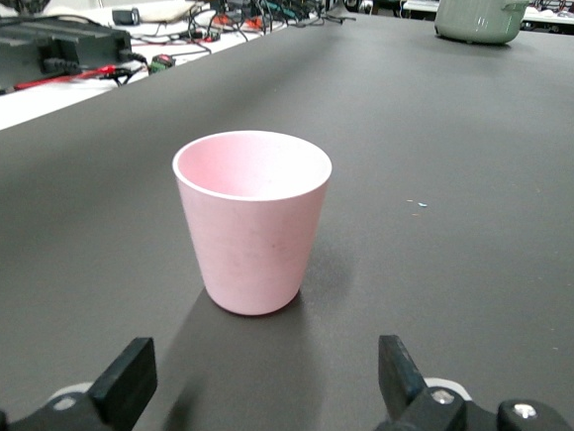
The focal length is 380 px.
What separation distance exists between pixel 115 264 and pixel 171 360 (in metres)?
0.086

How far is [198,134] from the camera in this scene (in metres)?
0.425

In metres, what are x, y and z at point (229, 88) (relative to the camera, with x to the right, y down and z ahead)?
(-0.087, -0.190, 0.576)

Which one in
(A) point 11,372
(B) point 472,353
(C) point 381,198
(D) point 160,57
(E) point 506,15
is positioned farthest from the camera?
(E) point 506,15

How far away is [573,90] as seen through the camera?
702mm

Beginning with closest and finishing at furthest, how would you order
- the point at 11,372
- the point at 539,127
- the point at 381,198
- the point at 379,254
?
the point at 11,372 < the point at 379,254 < the point at 381,198 < the point at 539,127

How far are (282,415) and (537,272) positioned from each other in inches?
7.83

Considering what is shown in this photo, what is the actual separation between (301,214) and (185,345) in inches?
3.55

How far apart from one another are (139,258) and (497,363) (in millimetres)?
215

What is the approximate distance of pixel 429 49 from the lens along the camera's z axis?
0.995 m

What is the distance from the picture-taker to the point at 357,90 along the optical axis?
0.610 meters

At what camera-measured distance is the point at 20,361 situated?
18.1cm

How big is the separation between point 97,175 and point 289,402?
0.262m

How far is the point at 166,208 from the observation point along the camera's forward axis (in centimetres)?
29.7

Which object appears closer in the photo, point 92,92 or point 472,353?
point 472,353

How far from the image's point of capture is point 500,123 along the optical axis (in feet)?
1.693

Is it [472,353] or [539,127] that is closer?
[472,353]

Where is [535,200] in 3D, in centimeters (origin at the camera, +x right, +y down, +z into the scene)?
(22.3, -1.3, 33.8)

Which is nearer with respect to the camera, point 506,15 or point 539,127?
point 539,127

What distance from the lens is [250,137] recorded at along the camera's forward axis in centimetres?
21.4

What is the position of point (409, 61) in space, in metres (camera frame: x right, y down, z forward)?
(0.266, -0.334, 0.827)

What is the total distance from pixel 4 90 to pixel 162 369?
534 mm

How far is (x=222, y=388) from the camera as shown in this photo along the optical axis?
0.174 metres
